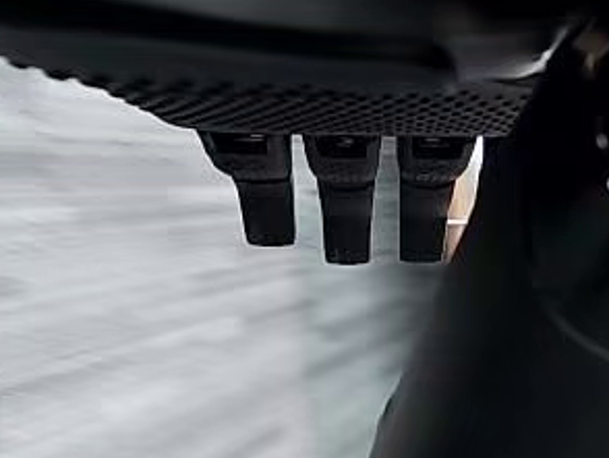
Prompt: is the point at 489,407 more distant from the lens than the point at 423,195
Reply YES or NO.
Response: NO.

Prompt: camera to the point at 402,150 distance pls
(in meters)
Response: About 0.134 m.

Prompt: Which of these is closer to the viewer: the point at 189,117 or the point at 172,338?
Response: The point at 189,117.

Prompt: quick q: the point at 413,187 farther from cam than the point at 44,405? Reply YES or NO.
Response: NO.

